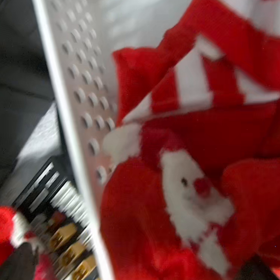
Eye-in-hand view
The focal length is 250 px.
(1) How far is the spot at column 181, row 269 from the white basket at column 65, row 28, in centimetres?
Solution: around 13.9 centimetres
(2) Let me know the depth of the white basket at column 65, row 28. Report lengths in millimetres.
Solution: around 154 millimetres
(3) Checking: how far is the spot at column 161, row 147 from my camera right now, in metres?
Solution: around 0.109 metres
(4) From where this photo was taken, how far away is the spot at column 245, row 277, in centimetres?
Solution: around 8.7 centimetres
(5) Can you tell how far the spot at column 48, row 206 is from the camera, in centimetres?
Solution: around 20.8 centimetres
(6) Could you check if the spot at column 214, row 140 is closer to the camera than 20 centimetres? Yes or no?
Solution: yes
